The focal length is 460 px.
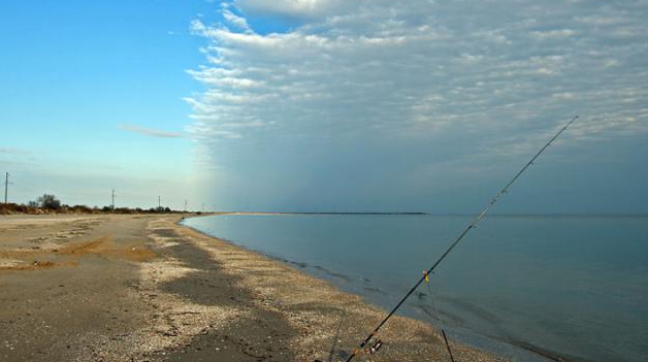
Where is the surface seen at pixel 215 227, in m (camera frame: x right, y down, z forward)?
(-18.86, 8.03, 78.12)

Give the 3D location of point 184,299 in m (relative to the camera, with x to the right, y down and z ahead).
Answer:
(-3.81, 3.23, 12.31)

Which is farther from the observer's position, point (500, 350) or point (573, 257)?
point (573, 257)

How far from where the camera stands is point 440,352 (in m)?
9.40

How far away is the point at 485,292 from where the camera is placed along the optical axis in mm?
19124

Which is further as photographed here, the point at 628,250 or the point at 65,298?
the point at 628,250

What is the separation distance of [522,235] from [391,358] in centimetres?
6465

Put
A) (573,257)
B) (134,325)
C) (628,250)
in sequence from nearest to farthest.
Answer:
(134,325) < (573,257) < (628,250)

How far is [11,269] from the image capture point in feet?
46.5

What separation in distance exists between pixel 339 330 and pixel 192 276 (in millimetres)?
8089

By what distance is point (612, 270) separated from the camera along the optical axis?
2743cm

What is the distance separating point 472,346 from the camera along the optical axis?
34.7 ft

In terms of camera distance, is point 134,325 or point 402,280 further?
point 402,280

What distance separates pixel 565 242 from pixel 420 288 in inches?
1585

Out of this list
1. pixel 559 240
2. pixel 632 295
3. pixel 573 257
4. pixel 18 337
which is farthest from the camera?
pixel 559 240

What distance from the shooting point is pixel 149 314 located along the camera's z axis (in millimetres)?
10179

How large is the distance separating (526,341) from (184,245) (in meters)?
23.5

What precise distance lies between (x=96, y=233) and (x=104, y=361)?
30802 millimetres

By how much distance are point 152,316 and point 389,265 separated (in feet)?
65.0

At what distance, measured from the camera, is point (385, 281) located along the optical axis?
21.7m

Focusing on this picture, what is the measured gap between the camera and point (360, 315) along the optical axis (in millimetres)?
12473

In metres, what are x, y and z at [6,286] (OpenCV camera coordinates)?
(-8.36, 2.78, 11.64)

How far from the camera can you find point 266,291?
15.0m
